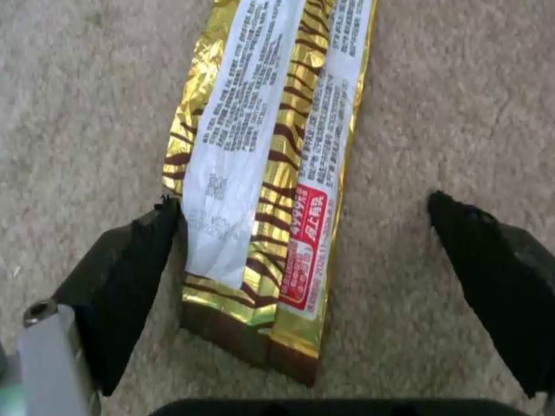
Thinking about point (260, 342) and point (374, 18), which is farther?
point (374, 18)

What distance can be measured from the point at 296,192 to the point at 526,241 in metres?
0.074

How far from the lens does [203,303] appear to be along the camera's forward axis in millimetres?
113

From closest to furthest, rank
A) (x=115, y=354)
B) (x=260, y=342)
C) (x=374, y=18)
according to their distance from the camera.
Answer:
(x=115, y=354) < (x=260, y=342) < (x=374, y=18)

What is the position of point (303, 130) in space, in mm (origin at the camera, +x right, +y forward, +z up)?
(11, 121, 24)

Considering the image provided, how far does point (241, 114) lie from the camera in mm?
124

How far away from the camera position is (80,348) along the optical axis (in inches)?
2.60

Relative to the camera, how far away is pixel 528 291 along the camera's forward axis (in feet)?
0.253

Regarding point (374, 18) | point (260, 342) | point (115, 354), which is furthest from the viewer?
point (374, 18)

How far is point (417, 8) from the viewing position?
14.4 cm

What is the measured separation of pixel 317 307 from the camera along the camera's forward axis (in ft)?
0.373

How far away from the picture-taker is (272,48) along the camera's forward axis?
0.128 m

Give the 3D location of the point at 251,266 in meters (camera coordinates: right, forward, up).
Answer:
(-0.010, 0.111, -0.016)

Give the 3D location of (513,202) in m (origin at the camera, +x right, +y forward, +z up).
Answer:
(0.097, 0.120, 0.002)

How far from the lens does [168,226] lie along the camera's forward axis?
11.4cm

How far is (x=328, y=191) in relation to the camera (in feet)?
0.394

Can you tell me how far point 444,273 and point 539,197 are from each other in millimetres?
45

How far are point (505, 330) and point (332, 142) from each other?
7.5 centimetres

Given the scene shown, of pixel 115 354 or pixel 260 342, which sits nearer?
pixel 115 354

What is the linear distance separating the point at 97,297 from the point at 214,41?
100 millimetres

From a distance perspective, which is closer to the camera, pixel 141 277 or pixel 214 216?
pixel 141 277

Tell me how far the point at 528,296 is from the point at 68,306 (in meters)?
0.116

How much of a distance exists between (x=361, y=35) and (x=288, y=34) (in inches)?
1.36
